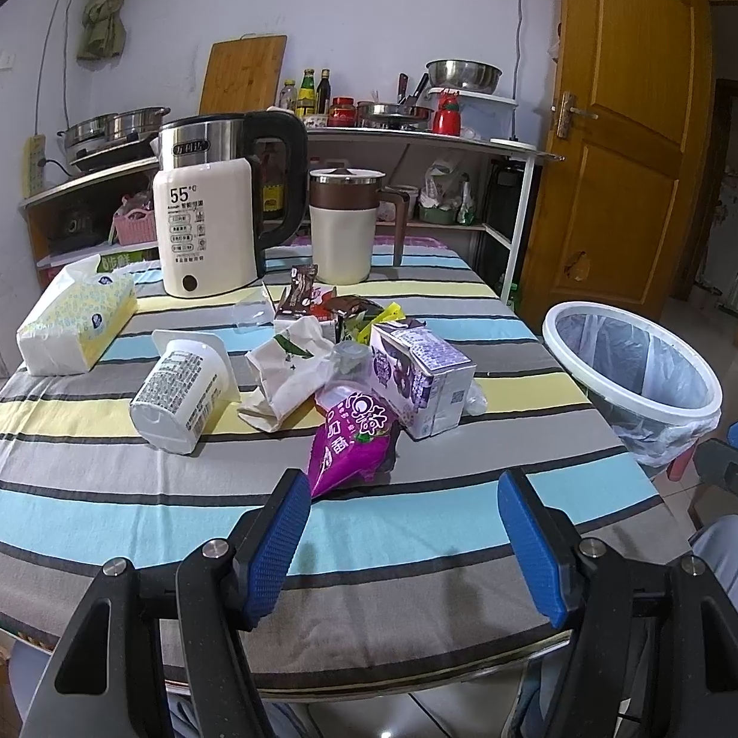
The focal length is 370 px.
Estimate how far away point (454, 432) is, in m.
0.250
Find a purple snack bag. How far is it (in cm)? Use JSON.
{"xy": [350, 444], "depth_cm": 18.6}
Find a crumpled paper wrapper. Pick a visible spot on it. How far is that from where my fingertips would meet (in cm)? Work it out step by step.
Where the fingertips would meet: at (405, 473), depth ≈ 13.1 cm
Crumpled paper wrapper: at (287, 371), depth ≈ 23.5 cm
Ahead = object depth - fingertip depth = 23.5 - 13.1 = 10.4 cm
Right of the fingertips ≈ -7.8 cm
Down from the fingertips ≈ -3.8 cm
Distance = √(ahead² + right² + down²) = √(10.4² + (-7.8)² + (-3.8)²) = 13.5 cm
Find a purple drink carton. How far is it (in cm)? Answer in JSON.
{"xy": [420, 378], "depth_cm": 21.9}
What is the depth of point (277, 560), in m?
0.083
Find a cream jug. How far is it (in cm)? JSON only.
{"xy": [345, 228], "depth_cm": 39.6}
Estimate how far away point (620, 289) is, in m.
1.385
